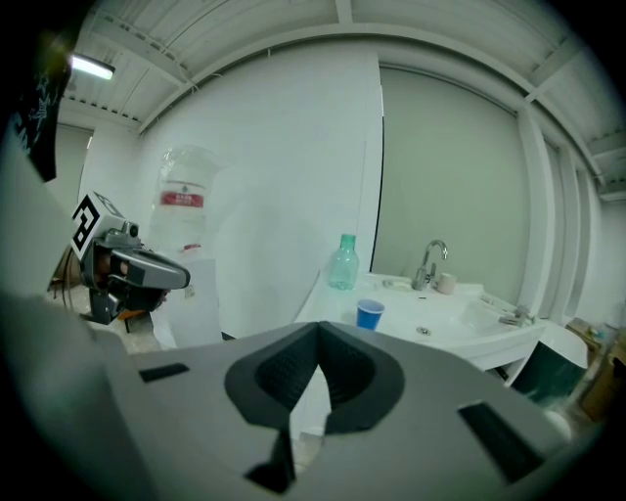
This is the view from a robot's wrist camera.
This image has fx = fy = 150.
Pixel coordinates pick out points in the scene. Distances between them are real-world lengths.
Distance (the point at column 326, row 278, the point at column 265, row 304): 489 millimetres
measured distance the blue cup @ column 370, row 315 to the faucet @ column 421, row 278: 502 millimetres
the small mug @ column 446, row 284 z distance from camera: 598 millimetres
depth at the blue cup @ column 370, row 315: 329 millimetres
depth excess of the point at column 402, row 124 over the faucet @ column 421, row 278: 102 millimetres
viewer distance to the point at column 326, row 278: 712 millimetres
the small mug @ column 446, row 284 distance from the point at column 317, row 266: 693 millimetres
